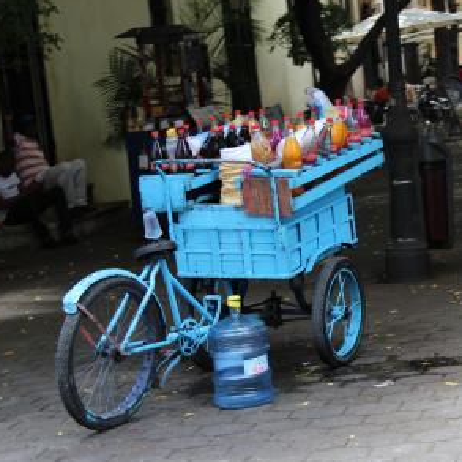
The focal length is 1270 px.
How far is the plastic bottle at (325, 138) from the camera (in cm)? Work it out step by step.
Endpoints: (324, 120), (323, 157)
Real size ≈ 21.2 cm
Size in pixels = sqrt((324 - 323)^2 + (157 - 120)^2) = 37 px
Distance from the camera = focal length * real size / size in pixels = 1270 * 21.2 / 37 = 727.7 cm
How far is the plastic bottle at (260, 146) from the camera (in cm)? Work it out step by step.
Endpoints: (255, 123), (266, 164)
Real size ≈ 22.7 cm
Size in pixels = sqrt((266 - 255)^2 + (164 - 123)^2) = 42 px
Distance from the camera = focal length * real size / size in pixels = 1270 * 22.7 / 42 = 686.4 cm
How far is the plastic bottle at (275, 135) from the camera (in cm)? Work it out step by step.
Endpoints: (272, 119), (275, 151)
Real size ≈ 17.8 cm
Size in pixels = sqrt((275 - 272)^2 + (151 - 119)^2) = 32 px
Distance from the camera = focal length * real size / size in pixels = 1270 * 17.8 / 32 = 706.4 cm
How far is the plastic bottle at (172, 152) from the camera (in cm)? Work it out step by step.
Endpoints: (172, 127), (171, 171)
Real size ≈ 24.8 cm
Size in pixels = sqrt((172 - 171)^2 + (171 - 127)^2) = 44 px
Distance from the camera = focal length * real size / size in pixels = 1270 * 24.8 / 44 = 715.8 cm
